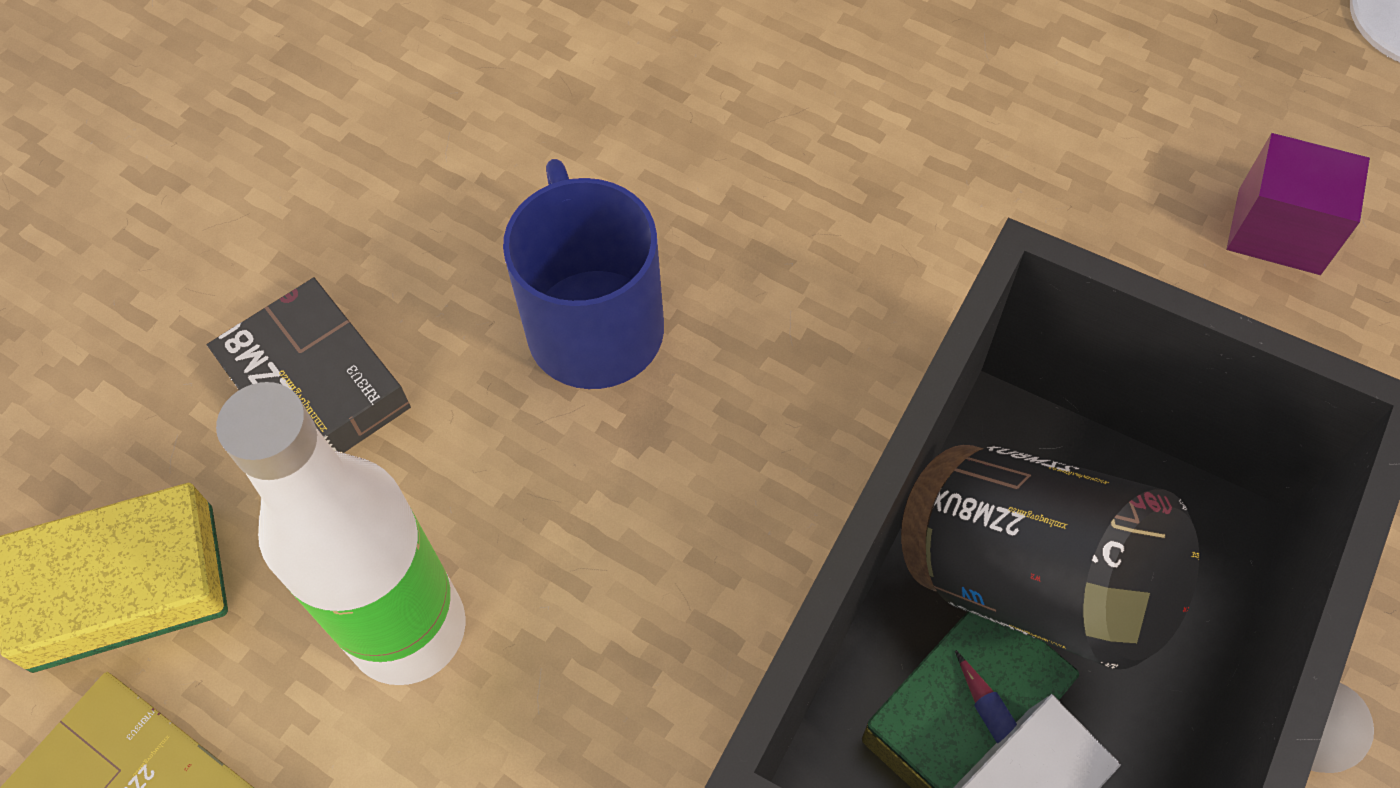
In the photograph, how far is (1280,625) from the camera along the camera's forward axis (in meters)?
0.58

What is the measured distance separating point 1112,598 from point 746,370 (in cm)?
26.2

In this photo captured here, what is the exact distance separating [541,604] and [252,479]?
0.22 m

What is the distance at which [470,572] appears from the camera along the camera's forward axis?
0.67 m

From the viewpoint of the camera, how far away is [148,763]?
615 millimetres

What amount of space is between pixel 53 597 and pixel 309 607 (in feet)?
0.57

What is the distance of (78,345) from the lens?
734mm

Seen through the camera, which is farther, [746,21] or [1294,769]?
[746,21]

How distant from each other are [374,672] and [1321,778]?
0.45 m

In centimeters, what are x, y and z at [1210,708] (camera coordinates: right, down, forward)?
(24.5, 15.1, 62.6)

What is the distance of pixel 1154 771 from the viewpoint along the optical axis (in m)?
0.61

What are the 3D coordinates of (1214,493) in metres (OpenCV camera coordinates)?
(0.267, 0.052, 0.677)

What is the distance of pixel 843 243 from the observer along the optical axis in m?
0.76

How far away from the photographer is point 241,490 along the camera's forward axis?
69.1 centimetres

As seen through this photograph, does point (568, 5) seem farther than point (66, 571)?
Yes

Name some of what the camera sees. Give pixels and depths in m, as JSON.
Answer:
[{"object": "sponge", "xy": [942, 703], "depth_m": 0.595}]

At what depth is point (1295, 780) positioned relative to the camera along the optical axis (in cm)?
49.6

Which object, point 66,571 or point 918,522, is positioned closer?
point 918,522
